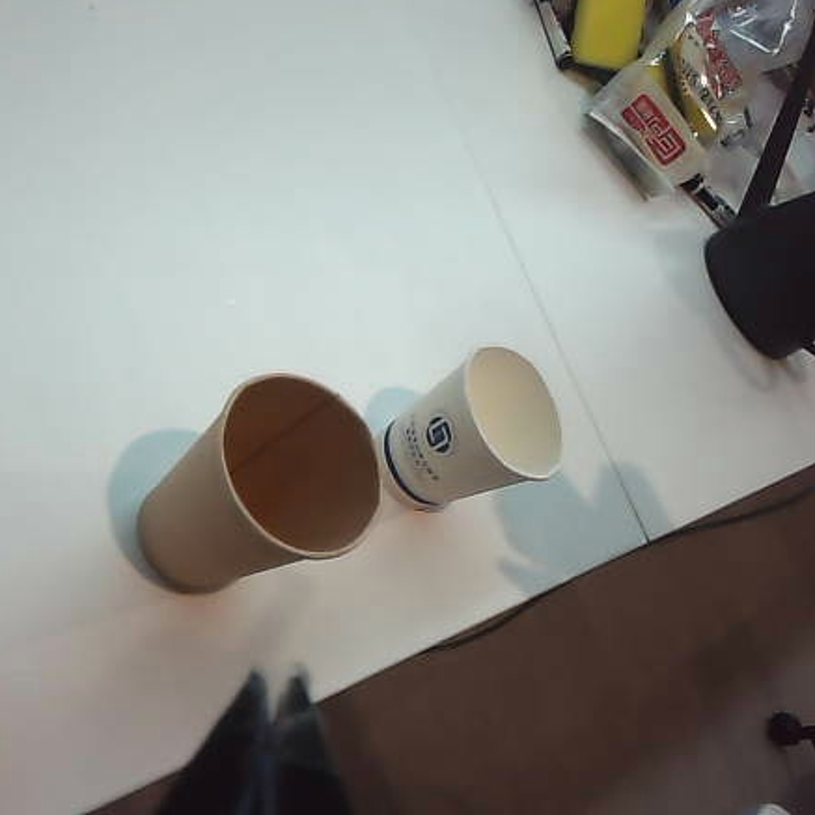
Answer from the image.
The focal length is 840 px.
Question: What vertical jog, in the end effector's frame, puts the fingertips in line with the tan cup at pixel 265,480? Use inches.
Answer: The TCP, moving up or down in the gripper's own frame to center on the tan cup at pixel 265,480, needs to go 5.8 in down.

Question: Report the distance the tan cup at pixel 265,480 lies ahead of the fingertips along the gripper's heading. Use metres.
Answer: Along the gripper's pointing direction, the tan cup at pixel 265,480 lies ahead of the fingertips by 0.244 m.

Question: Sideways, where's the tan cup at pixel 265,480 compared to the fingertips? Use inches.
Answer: The sideways correction needed to align the end effector with the tan cup at pixel 265,480 is 1.3 in left.

